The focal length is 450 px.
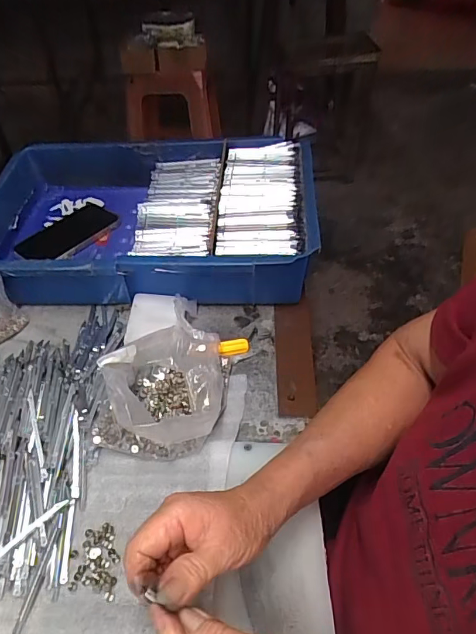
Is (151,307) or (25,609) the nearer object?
(25,609)

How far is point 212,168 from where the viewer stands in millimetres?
663

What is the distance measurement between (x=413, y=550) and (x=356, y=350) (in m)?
1.05

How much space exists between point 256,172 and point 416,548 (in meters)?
0.48

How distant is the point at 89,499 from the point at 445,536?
0.28m

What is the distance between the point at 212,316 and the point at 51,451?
0.24 meters

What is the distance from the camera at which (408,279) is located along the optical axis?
1485mm

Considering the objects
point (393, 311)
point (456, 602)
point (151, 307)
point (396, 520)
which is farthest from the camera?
point (393, 311)

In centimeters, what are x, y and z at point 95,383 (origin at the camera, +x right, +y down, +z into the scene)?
(-14.5, 6.8, 44.8)

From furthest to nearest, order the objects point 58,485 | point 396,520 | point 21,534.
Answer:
1. point 58,485
2. point 21,534
3. point 396,520

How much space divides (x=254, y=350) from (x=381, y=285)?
3.509 feet

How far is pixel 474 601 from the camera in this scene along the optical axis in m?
0.21

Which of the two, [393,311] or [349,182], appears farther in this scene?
[349,182]

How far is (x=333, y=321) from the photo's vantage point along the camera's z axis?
1322mm

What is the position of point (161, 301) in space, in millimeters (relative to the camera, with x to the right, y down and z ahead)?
(-90, -16, 525)

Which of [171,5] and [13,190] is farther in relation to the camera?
[171,5]

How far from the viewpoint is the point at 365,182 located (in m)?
1.78

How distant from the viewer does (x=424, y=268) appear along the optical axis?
1498 mm

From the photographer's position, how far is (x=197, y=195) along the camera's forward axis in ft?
2.06

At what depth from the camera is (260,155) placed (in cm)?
65.1

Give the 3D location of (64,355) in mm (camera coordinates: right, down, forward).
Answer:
(-192, 43, 487)

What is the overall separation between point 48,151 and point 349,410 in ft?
1.95

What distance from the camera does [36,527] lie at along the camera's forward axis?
34.6cm
